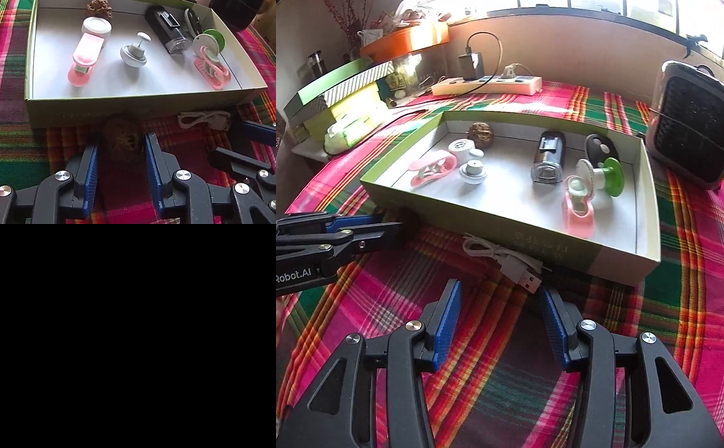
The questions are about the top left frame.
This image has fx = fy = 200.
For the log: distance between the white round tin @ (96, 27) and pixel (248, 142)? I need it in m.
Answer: ~0.194 metres
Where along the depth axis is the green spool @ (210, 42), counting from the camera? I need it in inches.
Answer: Around 8.0 inches.
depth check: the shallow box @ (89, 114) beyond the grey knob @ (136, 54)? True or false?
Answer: false
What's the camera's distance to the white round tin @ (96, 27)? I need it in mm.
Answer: Roughly 159 millimetres from the viewpoint.
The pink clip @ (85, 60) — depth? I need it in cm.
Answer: 12.8 centimetres, roughly.
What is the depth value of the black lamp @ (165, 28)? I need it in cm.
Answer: The depth is 20.2 centimetres.
